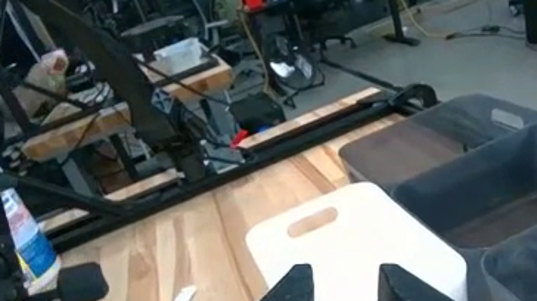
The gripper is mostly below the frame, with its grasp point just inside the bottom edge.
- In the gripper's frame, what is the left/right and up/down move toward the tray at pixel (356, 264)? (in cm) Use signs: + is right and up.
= (3.3, -15.7)
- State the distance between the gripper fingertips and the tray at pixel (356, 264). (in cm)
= 35.5
